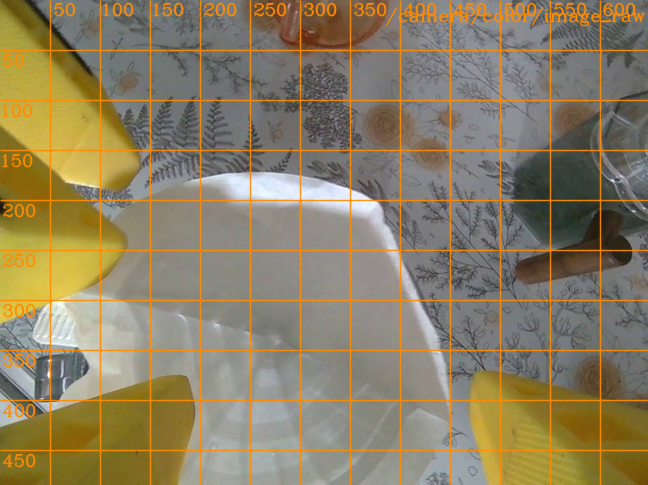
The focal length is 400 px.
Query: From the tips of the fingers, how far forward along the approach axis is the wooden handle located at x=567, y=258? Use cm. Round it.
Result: That'd be 15 centimeters.
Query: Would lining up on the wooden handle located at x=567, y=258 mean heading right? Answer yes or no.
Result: Yes.
